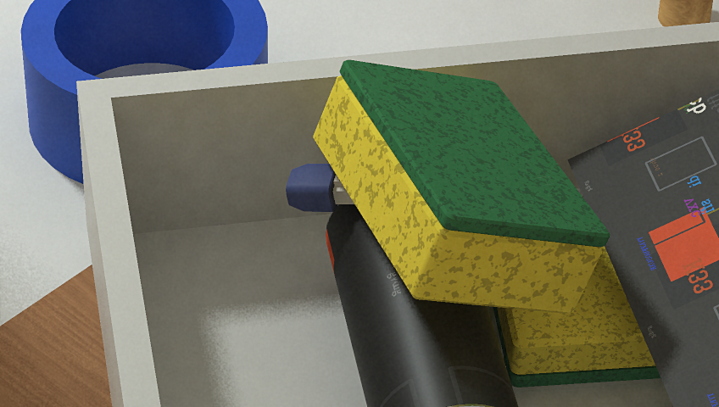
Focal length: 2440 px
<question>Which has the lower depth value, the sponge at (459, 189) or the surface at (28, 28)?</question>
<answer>sponge at (459, 189)</answer>
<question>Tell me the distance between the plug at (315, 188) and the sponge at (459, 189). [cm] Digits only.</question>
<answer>8.5</answer>
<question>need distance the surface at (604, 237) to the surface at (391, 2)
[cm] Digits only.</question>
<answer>28.0</answer>
